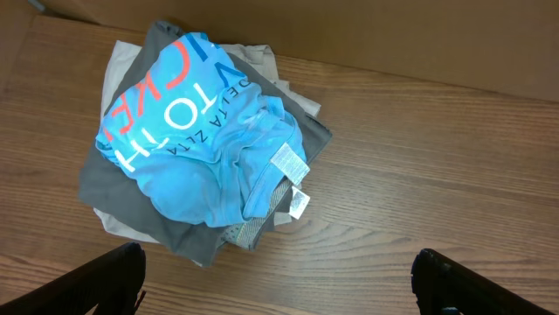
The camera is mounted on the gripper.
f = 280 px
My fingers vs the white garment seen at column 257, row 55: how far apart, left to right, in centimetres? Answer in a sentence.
Centering the tool tip on the white garment seen at column 257, row 55 calls for a sideways translation of 3.7 centimetres left.
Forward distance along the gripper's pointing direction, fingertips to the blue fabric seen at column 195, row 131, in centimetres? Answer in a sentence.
Along where the gripper points, the separation between its tips and the blue fabric seen at column 195, row 131 is 24.1 centimetres.
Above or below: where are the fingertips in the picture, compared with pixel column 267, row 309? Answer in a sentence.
In the picture, the fingertips are above pixel column 267, row 309.
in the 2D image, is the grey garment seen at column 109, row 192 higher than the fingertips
Yep.
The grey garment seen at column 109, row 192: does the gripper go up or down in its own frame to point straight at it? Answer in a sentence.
In gripper coordinates, the vertical direction toward the grey garment seen at column 109, row 192 is down.
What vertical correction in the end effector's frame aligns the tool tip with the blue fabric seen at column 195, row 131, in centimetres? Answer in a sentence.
The up/down move of the end effector in its own frame that lines it up with the blue fabric seen at column 195, row 131 is 4.6 centimetres down.
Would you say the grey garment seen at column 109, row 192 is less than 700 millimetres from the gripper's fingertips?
yep
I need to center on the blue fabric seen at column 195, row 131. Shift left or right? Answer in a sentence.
Horizontally, the blue fabric seen at column 195, row 131 is offset from the gripper to the left.
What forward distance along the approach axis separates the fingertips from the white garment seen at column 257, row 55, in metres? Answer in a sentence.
The along-axis distance from the fingertips to the white garment seen at column 257, row 55 works out to 0.401 metres.
